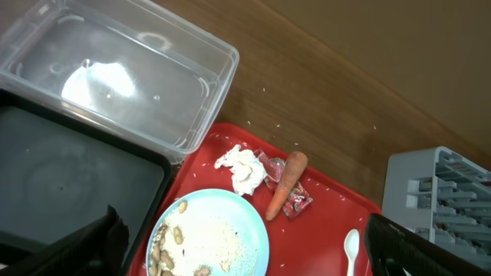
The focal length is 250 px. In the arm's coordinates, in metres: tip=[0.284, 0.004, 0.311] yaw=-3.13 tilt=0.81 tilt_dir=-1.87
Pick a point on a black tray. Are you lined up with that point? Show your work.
Black tray: at (75, 169)
Spot straight below the gripper: (181, 218)
Offset right in the picture ≈ -0.156 m
Offset up in the picture ≈ 0.066 m
Picture right, in the arm's axes = (cos(yaw), sin(yaw)) = (cos(-3.13), sin(-3.13)) = (-1.000, -0.012)
Picture up, in the arm's axes = (-sin(yaw), cos(yaw)) = (0.012, -1.000)
Move = offset right · picture right + offset up · picture up = -0.156 · (-1.000, -0.012) + 0.066 · (0.012, -1.000) = (0.157, -0.064) m
Goal = tip + move = (0.284, 0.004) + (0.157, -0.064) = (0.441, -0.060) m
Distance to move = √(0.157² + (-0.064)²) = 0.170 m
Lined up (within 0.02 m)? 0.170 ≥ 0.02, so no
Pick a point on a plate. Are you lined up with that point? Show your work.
Plate: at (215, 202)
Spot straight below the gripper: (181, 218)
Offset right in the picture ≈ 0.053 m
Offset up in the picture ≈ 0.026 m
Picture right, in the arm's axes = (cos(yaw), sin(yaw)) = (cos(-3.13), sin(-3.13)) = (-1.000, -0.012)
Picture up, in the arm's axes = (-sin(yaw), cos(yaw)) = (0.012, -1.000)
Move = offset right · picture right + offset up · picture up = 0.053 · (-1.000, -0.012) + 0.026 · (0.012, -1.000) = (-0.053, -0.027) m
Goal = tip + move = (0.284, 0.004) + (-0.053, -0.027) = (0.231, -0.023) m
Distance to move = √((-0.053)² + (-0.027)²) = 0.059 m
Lined up (within 0.02 m)? 0.059 ≥ 0.02, so no
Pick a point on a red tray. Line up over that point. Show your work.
Red tray: at (308, 237)
Spot straight below the gripper: (181, 218)
Offset right in the picture ≈ 0.225 m
Offset up in the picture ≈ -0.030 m
Picture right, in the arm's axes = (cos(yaw), sin(yaw)) = (cos(-3.13), sin(-3.13)) = (-1.000, -0.012)
Picture up, in the arm's axes = (-sin(yaw), cos(yaw)) = (0.012, -1.000)
Move = offset right · picture right + offset up · picture up = 0.225 · (-1.000, -0.012) + (-0.030) · (0.012, -1.000) = (-0.225, 0.027) m
Goal = tip + move = (0.284, 0.004) + (-0.225, 0.027) = (0.059, 0.031) m
Distance to move = √((-0.225)² + 0.027²) = 0.227 m
Already lined up (within 0.02 m)? 0.227 ≥ 0.02, so no
